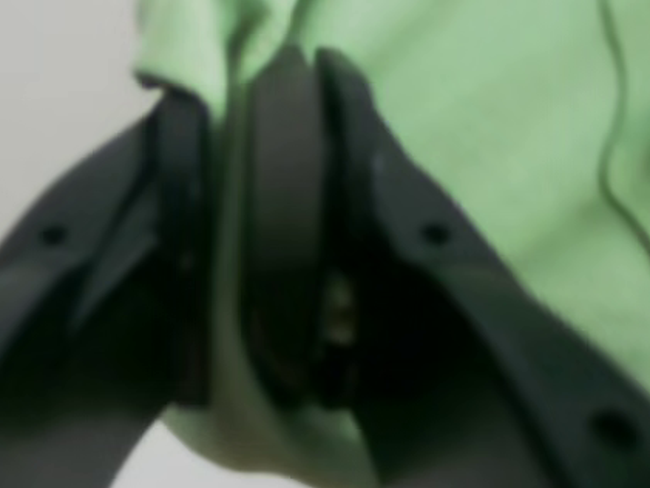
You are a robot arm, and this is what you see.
Range to pixel (93, 453)? Measure in centimetres. 8.9 cm
From the camera, how far is pixel (539, 198)? Measure in centimetres. 17.2 cm
is pixel (602, 434) further away than 10 cm from cam
(Y/N) N
Can you estimate how far pixel (62, 215) is from pixel (602, 434)? Measure in centimetres. 5.7 cm
